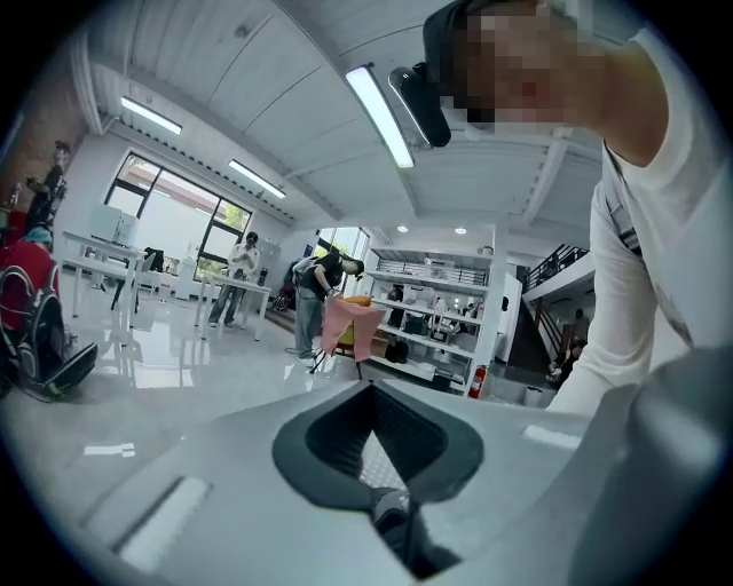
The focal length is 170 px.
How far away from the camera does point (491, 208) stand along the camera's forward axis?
2.309m

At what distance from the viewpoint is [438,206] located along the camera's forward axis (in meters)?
2.767

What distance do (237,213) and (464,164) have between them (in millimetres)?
5010

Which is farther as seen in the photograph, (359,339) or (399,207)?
(399,207)

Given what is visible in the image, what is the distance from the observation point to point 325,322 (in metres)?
1.815

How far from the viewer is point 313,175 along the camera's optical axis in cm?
267.7

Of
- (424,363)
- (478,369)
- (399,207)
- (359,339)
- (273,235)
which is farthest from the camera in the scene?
(273,235)

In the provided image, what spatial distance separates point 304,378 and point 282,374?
224 millimetres

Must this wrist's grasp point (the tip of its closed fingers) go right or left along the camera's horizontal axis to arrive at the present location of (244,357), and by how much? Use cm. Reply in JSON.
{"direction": "left", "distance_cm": 137.3}

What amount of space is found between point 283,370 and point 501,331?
5001mm

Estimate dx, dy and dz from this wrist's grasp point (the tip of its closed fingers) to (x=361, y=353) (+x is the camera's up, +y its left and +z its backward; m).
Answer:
(-0.552, 0.092, -1.637)

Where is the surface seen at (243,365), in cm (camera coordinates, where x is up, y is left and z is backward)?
(-70.5, 125.8, -143.1)

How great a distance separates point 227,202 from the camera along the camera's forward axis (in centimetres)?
329.3

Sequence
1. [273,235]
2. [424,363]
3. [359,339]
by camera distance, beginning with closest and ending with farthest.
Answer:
1. [359,339]
2. [424,363]
3. [273,235]

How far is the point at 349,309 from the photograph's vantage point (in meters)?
1.662

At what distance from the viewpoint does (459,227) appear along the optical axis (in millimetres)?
2796

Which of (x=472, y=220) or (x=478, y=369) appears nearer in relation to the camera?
(x=478, y=369)

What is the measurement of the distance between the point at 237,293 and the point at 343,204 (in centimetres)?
271.5

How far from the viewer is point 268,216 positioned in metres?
4.132

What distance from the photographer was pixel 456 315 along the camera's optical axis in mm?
2006

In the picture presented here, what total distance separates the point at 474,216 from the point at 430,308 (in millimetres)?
1812

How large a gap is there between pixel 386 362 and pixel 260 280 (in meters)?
2.063

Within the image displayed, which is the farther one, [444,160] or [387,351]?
[387,351]

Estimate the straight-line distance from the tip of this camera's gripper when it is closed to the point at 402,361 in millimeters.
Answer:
2535

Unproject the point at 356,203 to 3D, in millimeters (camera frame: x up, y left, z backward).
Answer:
(1919, 262, -3330)

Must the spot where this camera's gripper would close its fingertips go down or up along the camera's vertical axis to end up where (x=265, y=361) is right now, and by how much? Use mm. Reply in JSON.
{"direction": "down", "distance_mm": 687}

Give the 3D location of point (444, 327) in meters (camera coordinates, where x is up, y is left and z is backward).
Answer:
(-0.458, -1.056, -2.281)
